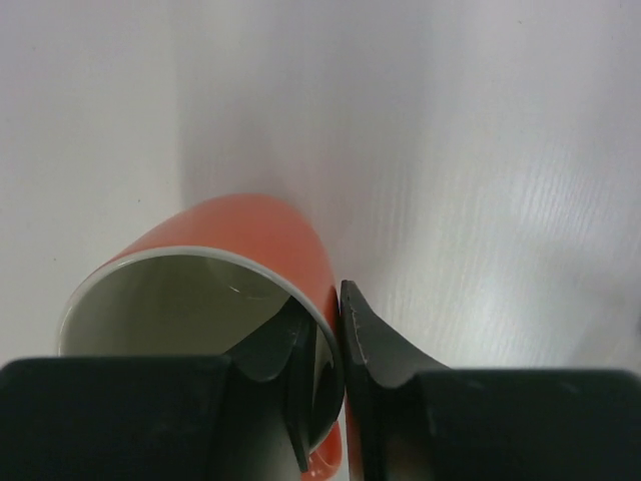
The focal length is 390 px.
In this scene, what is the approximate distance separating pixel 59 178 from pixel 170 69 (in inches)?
3.35

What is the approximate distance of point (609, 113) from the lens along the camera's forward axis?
0.559 feet

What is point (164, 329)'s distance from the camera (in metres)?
0.157

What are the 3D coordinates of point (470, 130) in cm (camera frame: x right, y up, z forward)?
(6.6, 5.0, 17.8)

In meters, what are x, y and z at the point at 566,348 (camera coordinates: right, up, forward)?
(0.128, -0.057, 0.207)

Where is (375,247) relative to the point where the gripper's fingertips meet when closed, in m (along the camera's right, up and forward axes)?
(0.024, 0.016, 0.050)

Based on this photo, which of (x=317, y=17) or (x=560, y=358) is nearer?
(x=317, y=17)

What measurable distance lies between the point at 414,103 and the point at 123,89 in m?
0.138

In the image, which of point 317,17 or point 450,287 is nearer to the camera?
point 317,17

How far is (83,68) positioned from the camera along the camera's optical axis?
7.26 inches

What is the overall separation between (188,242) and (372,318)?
52 mm

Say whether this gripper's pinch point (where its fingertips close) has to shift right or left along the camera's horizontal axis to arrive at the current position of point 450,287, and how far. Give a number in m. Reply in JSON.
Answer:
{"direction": "right", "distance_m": 0.063}

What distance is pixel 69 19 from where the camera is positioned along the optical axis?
0.178m

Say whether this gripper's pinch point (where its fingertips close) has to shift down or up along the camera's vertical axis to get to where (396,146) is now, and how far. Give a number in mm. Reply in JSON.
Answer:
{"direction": "up", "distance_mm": 63}

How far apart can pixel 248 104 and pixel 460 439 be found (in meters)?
0.179

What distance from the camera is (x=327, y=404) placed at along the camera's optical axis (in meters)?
0.117

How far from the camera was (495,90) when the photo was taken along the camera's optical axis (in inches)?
6.77

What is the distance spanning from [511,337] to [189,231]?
0.581 ft

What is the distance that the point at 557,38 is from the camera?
16.3cm

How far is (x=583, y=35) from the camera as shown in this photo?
0.533ft

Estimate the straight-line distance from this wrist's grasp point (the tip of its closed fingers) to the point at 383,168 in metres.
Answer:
0.071

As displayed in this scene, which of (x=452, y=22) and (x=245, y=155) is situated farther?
(x=245, y=155)

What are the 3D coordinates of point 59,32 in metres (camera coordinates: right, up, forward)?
(-0.124, 0.097, 0.180)

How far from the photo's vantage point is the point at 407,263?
0.200 meters

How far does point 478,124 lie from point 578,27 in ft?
0.176
